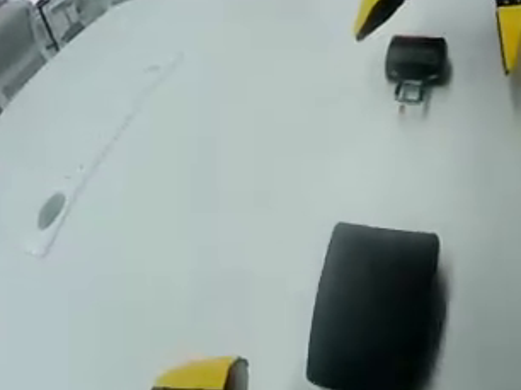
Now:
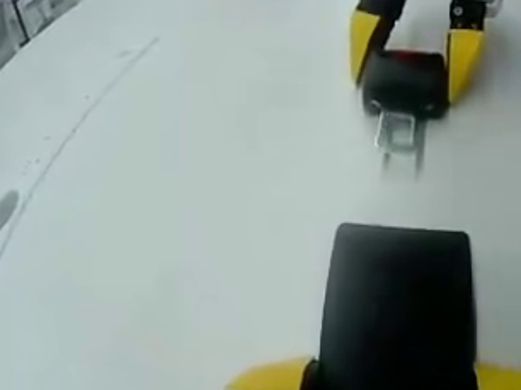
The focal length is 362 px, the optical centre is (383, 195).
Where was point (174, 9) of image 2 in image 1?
[202, 21]
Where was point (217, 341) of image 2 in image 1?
[240, 312]
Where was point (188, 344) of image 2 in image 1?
[216, 315]
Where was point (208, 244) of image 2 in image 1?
[235, 236]
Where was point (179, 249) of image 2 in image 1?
[211, 240]
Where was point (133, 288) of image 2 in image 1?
[172, 272]
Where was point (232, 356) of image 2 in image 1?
[251, 324]
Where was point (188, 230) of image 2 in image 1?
[219, 225]
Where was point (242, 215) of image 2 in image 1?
[264, 212]
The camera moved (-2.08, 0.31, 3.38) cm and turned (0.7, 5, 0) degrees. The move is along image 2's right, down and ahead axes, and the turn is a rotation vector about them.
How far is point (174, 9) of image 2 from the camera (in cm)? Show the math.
Match in image 1: (202, 21)
Lens distortion: too large to triangulate
Estimated depth: about 39.3 cm
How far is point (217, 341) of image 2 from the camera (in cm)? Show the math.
Match in image 1: (240, 312)
Lens distortion: too large to triangulate
Estimated depth: about 13.0 cm
